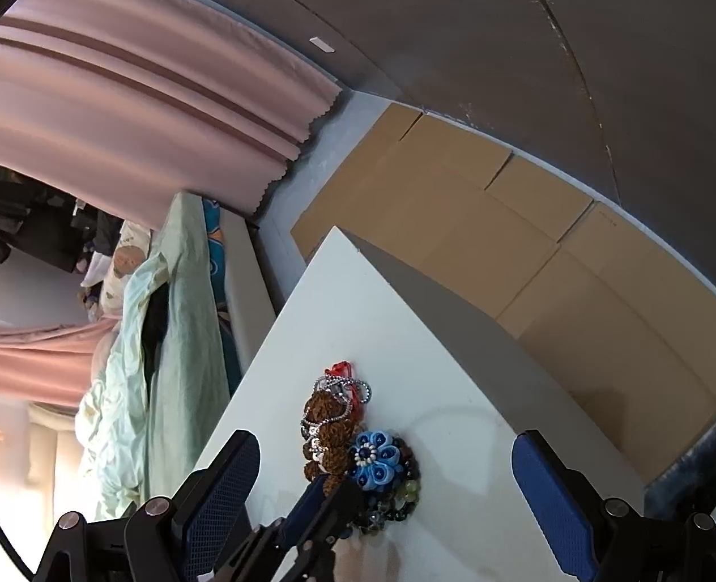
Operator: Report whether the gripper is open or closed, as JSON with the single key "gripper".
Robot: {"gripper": "open"}
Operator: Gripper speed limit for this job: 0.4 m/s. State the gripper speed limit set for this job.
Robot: 0.4 m/s
Operator: What distance separates the point at (224, 71) from the blue flower @ (375, 458) in cm? Leave out the unit.
Robot: 155.6
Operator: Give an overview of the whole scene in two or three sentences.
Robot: The tilted view shows a pile of beaded jewelry on a white piece of furniture, with dark gripper parts with blue pads at the bottom edge. Behind it are a bed with pale green bedding and pink curtains. Flat brown panels that look like cardboard cover part of the floor, next to a dark surface.
Operator: Quick one: how much further out is the point at (368, 207) than the brown beads @ (329, 432) in cm? Leave out the unit.
Robot: 87.0
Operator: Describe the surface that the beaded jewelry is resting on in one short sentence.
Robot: It rests on a smooth, plain white surface with a sharp corner.
